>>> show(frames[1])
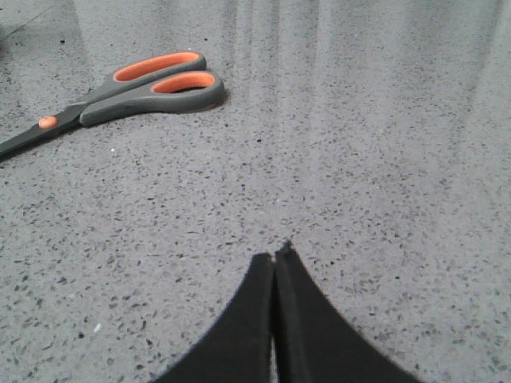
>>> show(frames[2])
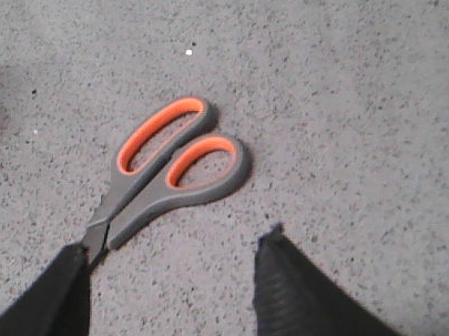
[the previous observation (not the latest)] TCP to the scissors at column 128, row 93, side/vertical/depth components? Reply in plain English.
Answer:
Estimate: 4 in to the left, 1 in up and 7 in forward.
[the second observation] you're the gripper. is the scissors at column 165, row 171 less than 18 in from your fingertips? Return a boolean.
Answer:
True
